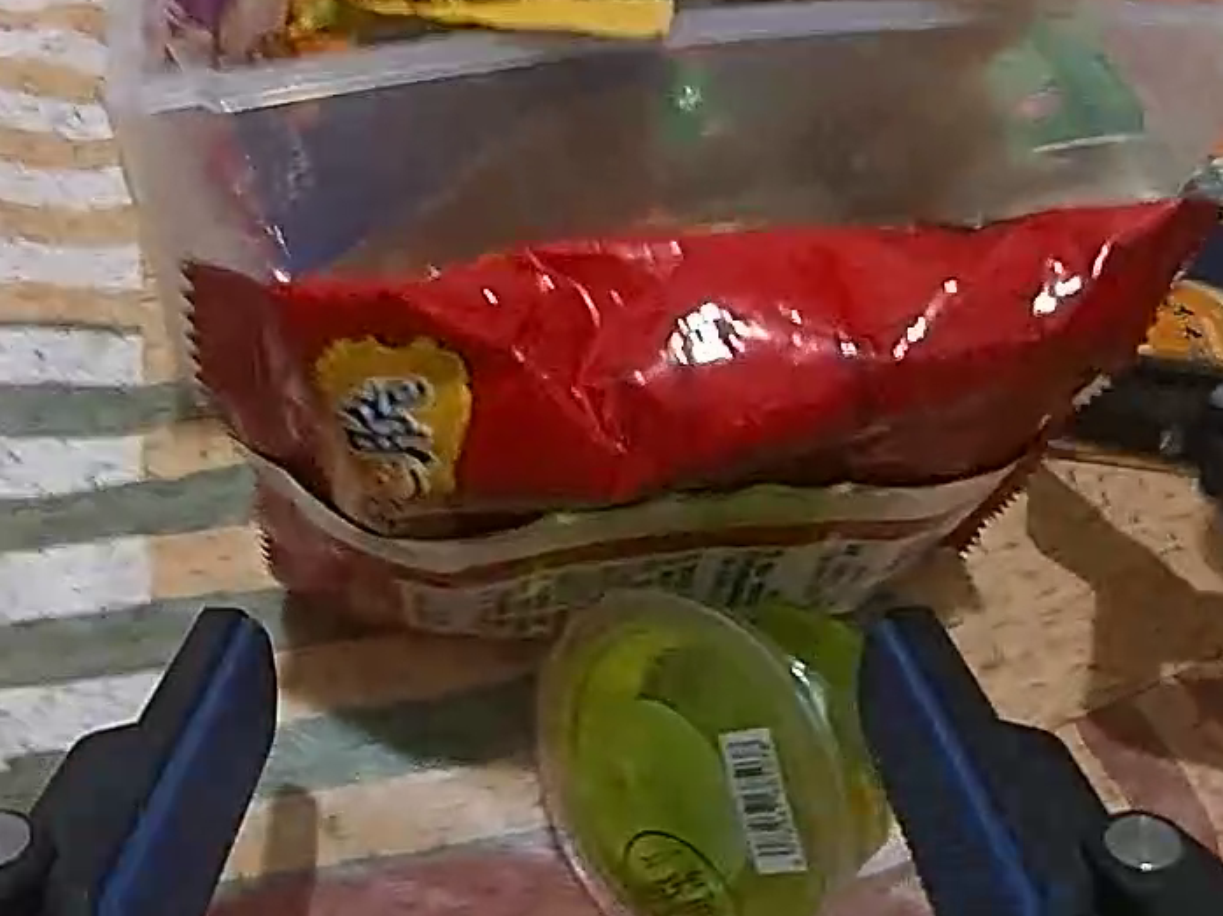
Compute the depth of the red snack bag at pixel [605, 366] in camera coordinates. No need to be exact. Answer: Roughly 4 in.
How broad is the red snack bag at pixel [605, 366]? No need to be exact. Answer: About 1 in, judging by the image.
